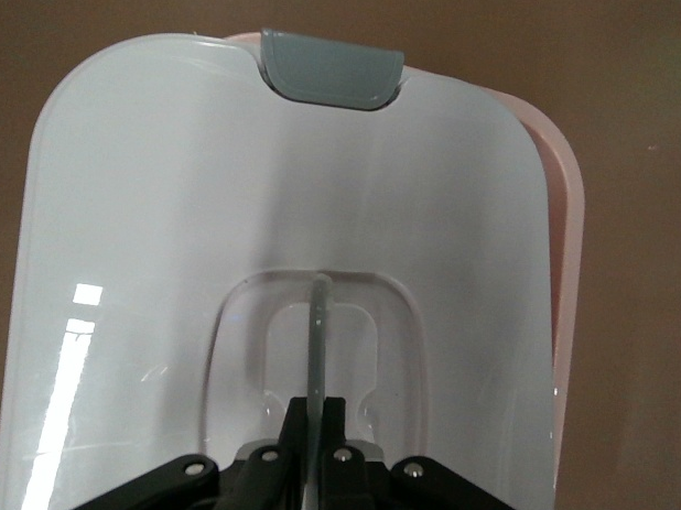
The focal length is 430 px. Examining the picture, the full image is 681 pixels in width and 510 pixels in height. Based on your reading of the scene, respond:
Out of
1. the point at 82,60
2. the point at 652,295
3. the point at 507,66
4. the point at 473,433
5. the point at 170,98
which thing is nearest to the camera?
the point at 170,98

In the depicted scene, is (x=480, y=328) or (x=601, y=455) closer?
(x=480, y=328)

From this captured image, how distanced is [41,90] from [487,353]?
34.0cm

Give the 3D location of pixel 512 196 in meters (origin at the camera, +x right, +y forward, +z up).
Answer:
(0.084, 0.208, 0.028)

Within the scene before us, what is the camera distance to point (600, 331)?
0.413 meters

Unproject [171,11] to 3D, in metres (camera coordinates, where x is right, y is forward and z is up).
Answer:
(-0.127, 0.323, 0.184)

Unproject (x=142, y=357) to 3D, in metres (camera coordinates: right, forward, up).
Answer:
(-0.085, 0.183, -0.044)

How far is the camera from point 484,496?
0.098 metres

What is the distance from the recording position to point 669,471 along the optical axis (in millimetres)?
433

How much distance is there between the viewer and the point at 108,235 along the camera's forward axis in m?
0.177

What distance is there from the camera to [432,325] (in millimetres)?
213

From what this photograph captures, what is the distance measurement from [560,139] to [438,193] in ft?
0.380

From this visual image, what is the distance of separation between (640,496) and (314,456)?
461 mm

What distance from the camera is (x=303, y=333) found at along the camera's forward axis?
7.96 inches

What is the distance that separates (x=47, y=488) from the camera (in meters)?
0.157

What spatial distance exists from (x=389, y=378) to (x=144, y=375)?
113 millimetres

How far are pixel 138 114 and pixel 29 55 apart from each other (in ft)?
0.655

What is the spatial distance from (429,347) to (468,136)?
105 mm

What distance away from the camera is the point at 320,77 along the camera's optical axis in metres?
0.189

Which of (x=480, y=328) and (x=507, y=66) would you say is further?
(x=507, y=66)

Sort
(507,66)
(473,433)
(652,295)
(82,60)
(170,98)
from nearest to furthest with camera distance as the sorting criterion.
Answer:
(170,98), (473,433), (82,60), (507,66), (652,295)

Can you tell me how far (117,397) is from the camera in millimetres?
177

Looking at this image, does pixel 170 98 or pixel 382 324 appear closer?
pixel 170 98
